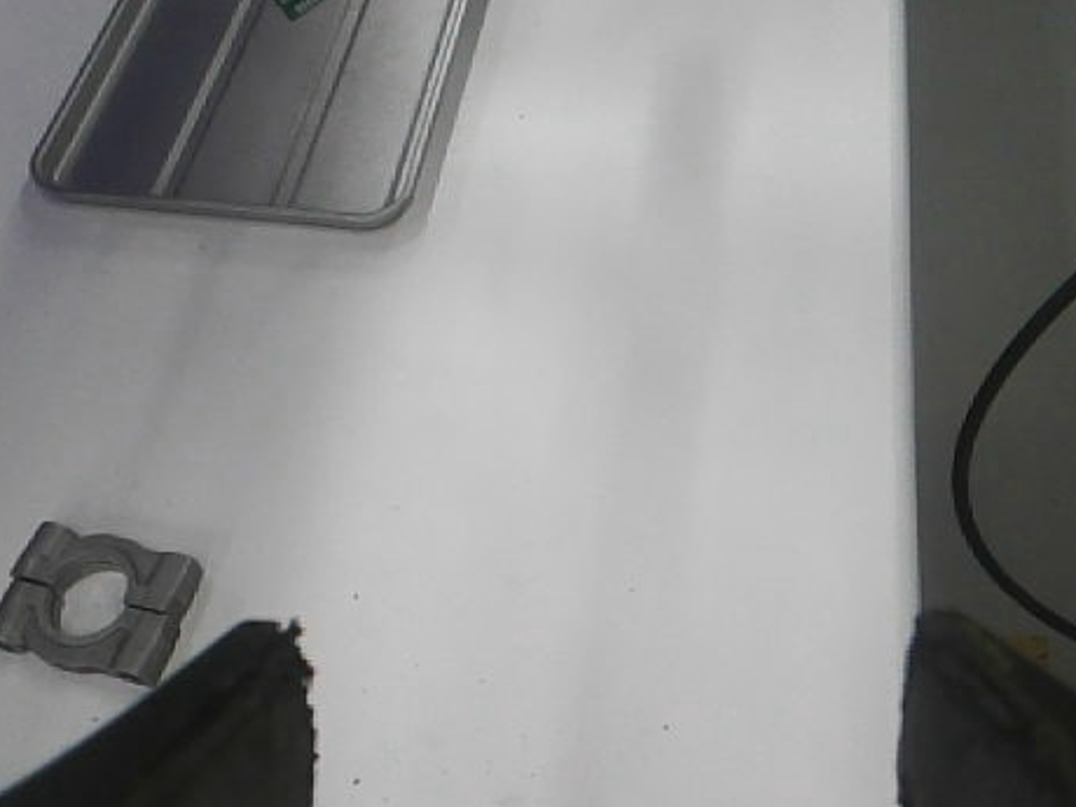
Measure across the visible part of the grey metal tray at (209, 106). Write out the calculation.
Real size ≈ 15.0 cm
Edge pixels: (97, 41), (462, 77)
Apparent size = sqrt((462 - 97)^2 + (77 - 41)^2) = 367 px
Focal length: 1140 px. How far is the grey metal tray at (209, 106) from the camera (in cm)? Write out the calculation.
Distance = focal length * real size / apparent size = 1140 * 15.0 / 367 = 46.6 cm
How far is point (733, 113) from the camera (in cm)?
45.2
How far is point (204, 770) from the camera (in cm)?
9.0
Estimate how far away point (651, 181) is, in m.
0.43
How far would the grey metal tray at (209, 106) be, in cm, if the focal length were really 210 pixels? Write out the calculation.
Distance = focal length * real size / apparent size = 210 * 15.0 / 367 = 8.6 cm
